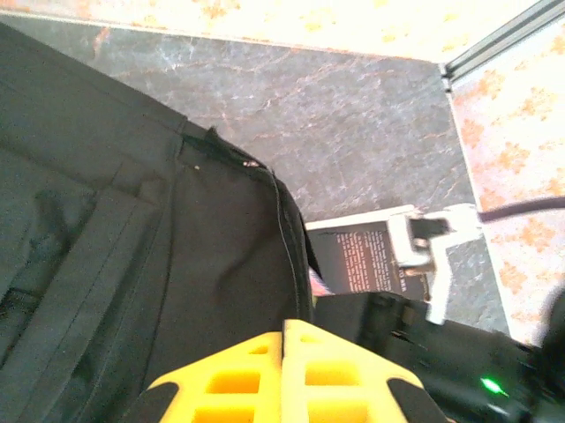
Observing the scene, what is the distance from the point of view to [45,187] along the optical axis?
0.23 metres

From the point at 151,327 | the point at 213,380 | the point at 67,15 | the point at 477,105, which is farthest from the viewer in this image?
the point at 477,105

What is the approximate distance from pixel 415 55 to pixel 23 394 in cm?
68.2

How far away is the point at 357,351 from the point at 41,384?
0.21 metres

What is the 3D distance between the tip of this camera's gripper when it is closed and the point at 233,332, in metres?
0.21

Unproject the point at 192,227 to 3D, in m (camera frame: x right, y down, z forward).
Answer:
(-0.078, 0.014, 0.316)

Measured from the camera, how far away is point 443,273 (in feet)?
0.72

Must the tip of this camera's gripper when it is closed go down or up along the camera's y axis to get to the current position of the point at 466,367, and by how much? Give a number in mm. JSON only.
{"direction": "down", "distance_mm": 52}

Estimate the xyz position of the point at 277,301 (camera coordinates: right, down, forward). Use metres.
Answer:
(-0.001, 0.082, 0.319)

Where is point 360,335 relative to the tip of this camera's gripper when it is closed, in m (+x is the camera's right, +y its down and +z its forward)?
(0.050, 0.041, 0.119)

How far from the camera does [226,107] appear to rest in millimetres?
429

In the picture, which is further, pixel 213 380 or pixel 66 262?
pixel 66 262

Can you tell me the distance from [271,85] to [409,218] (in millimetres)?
307

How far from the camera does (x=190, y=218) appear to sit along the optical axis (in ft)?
1.04

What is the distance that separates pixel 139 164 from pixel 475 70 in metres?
0.64

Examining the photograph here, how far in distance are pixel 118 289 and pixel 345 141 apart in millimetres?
365

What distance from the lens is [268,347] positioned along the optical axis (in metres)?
0.08

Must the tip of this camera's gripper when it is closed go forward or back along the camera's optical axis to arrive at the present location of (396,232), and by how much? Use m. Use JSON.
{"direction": "forward", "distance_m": 0.140}

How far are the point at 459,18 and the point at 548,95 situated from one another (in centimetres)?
19.2

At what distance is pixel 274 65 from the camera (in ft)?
1.55

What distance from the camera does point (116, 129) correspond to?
0.29 meters

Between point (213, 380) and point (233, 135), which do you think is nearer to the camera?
point (213, 380)

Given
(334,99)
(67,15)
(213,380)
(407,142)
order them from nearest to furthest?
(213,380) → (67,15) → (334,99) → (407,142)

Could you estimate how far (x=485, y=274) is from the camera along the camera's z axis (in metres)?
0.57

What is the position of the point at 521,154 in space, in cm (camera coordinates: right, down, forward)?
(42.3, -10.1, 59.8)

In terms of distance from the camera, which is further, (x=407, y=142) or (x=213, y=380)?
(x=407, y=142)

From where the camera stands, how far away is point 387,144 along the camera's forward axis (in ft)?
1.75
